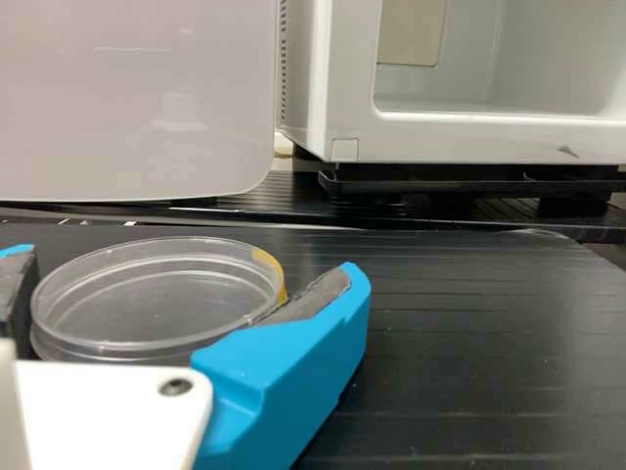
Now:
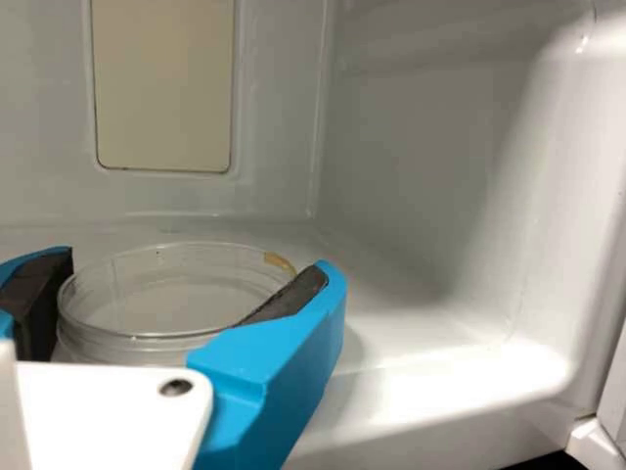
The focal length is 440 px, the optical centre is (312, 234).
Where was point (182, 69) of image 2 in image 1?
out of view
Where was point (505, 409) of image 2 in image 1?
out of view
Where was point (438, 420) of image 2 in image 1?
[612, 123]
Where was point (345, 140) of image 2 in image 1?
[527, 28]
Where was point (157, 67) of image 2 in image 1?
out of view
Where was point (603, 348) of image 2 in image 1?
out of view
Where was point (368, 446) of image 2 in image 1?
[580, 131]
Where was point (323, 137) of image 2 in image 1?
[505, 31]
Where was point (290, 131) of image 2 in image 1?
[483, 27]
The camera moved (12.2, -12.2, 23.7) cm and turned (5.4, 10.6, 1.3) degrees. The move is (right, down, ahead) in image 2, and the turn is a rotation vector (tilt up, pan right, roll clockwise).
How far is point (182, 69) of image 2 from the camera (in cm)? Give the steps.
Same point in image 1: out of view, so can't triangulate
Depth ≈ 33.7 cm
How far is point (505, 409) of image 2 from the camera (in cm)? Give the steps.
Same point in image 1: out of view, so can't triangulate
Depth ≈ 16.4 cm
